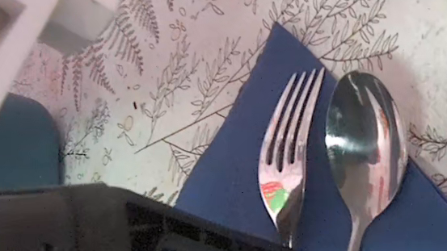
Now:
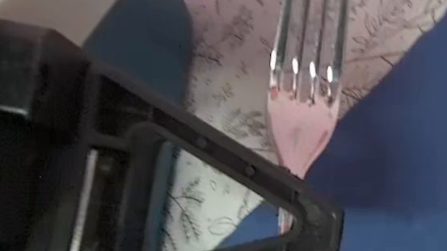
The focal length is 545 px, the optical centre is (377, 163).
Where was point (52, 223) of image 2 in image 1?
moved
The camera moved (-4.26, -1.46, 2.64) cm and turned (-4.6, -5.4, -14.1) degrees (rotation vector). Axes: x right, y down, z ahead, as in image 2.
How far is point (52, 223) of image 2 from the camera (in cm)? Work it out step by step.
Same point in image 1: it moved, so can't triangulate
Depth by eye: about 13.4 cm
